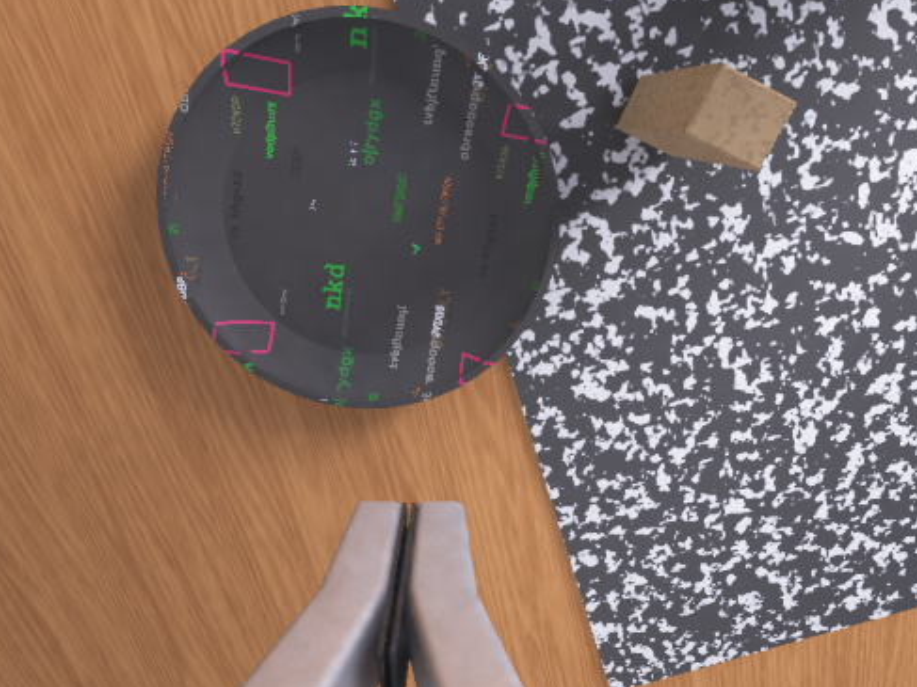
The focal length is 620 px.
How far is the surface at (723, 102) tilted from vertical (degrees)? 90
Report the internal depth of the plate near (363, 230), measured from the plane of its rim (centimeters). 1.2
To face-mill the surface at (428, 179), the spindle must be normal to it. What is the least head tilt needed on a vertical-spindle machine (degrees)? 0
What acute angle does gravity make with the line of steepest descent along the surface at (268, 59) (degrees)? 53
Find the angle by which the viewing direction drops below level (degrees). 69
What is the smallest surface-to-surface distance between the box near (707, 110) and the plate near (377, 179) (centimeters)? 2.8
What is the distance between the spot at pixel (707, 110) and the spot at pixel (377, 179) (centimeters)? 11.7
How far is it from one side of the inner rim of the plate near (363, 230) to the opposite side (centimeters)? 13.7
